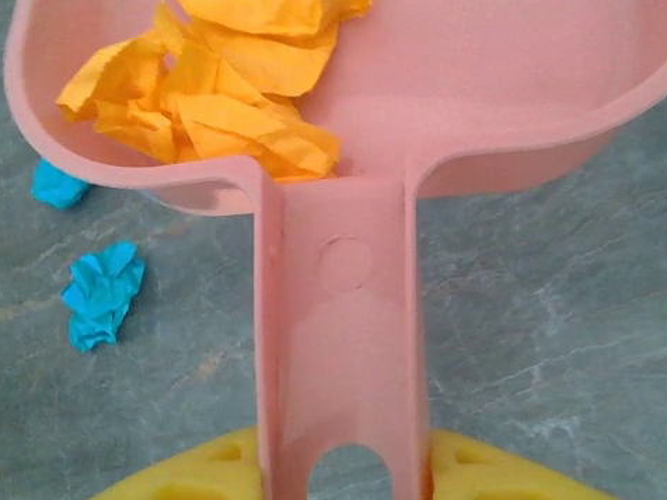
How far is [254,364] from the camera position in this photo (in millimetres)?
338

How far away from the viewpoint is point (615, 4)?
4.63 inches

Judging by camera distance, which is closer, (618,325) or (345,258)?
(345,258)

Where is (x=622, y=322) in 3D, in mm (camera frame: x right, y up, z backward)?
(160, -40, -295)

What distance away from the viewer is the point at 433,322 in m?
0.320

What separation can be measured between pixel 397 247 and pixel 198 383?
28.2 cm

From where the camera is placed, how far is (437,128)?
0.123 m

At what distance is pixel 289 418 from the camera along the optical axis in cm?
8.6

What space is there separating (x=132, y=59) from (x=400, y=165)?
0.201 feet

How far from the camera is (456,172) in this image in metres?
0.091

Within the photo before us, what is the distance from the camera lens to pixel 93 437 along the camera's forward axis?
34.7cm

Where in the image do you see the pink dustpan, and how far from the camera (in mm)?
[505, 46], 122 mm

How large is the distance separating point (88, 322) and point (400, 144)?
296mm

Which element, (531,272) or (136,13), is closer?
(136,13)

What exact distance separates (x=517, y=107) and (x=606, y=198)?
0.233m

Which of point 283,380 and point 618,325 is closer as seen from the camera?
point 283,380

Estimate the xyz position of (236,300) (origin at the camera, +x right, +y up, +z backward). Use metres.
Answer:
(-0.062, -0.032, -0.354)

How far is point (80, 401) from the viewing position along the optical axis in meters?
0.357
